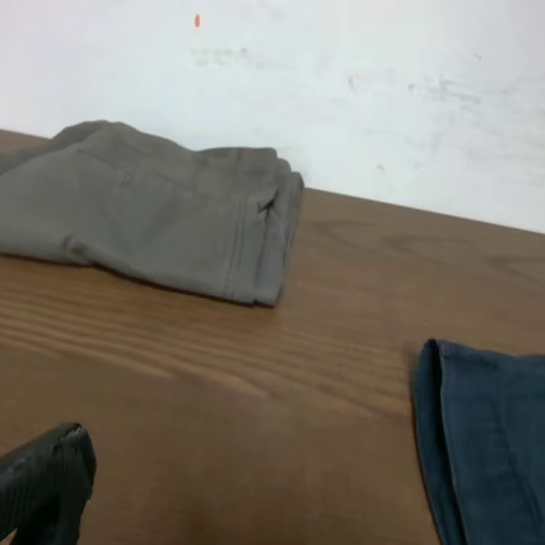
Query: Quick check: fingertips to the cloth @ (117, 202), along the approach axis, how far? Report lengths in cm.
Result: 33.8 cm
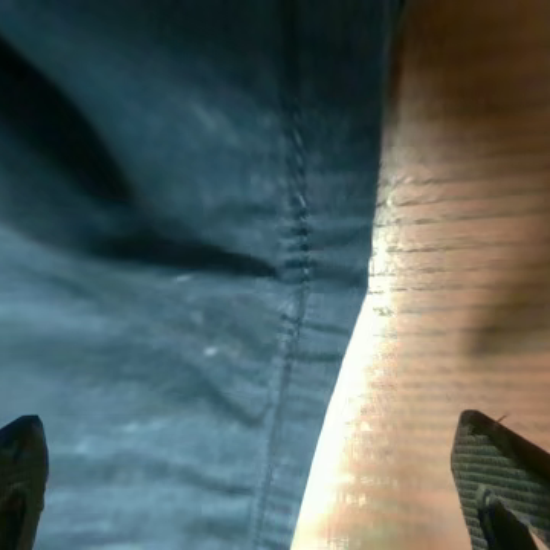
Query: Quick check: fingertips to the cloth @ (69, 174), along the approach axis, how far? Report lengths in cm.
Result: 3.0 cm
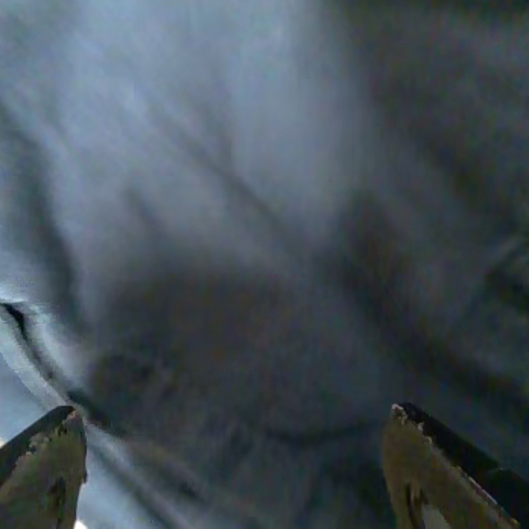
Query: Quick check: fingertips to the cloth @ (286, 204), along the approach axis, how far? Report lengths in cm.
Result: 3.8 cm
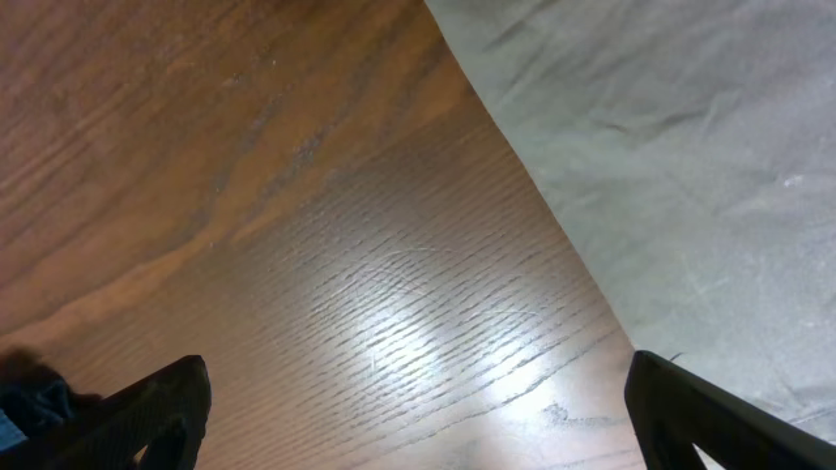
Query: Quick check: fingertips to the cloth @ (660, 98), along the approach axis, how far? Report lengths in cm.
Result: 13.0 cm
